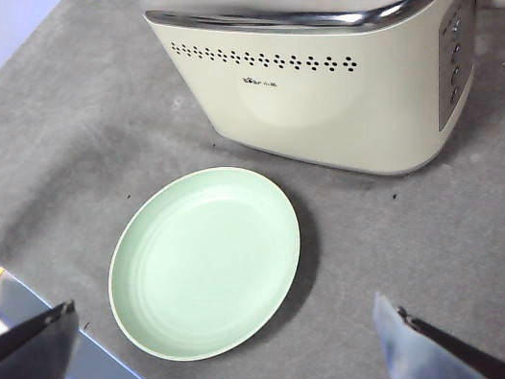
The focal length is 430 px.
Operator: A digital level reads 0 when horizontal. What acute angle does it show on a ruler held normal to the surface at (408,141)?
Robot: 0°
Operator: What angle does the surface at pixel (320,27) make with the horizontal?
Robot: 58°
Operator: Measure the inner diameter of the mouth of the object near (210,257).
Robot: 19 cm
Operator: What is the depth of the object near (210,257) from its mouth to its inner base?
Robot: 2 cm
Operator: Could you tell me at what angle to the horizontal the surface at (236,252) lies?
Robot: 3°
